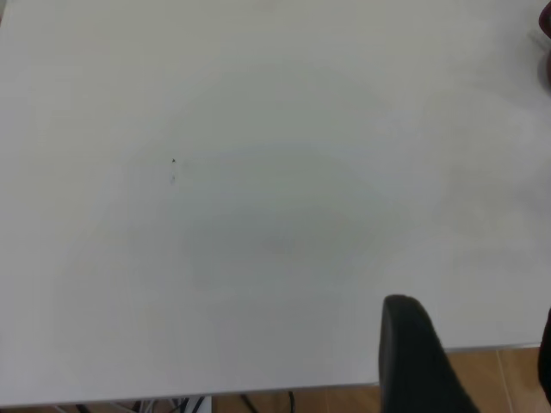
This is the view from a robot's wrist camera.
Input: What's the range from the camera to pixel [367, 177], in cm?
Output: 53.3
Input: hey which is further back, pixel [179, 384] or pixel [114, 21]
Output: pixel [114, 21]
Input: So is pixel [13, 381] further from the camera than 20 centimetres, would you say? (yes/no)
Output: yes
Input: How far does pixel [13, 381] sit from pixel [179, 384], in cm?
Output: 14.5
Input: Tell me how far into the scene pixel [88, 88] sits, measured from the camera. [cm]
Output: 59.4
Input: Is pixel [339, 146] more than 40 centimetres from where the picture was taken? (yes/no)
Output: yes
